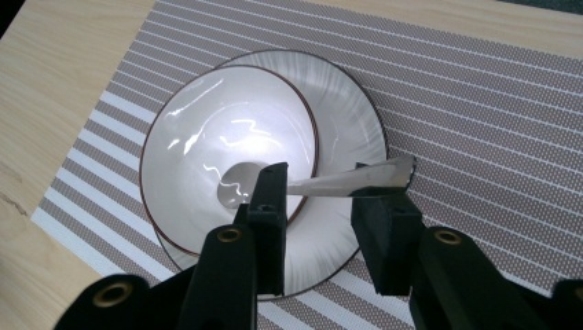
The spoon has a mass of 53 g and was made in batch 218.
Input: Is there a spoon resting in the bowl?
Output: Yes, a spoon is resting in the bowl.
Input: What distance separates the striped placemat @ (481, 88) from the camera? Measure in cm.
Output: about 21 cm
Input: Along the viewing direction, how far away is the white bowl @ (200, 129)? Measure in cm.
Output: about 20 cm
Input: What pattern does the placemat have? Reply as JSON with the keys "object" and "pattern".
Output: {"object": "placemat", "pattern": "stripes"}
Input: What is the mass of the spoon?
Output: 53 g
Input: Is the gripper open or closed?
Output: It is open.
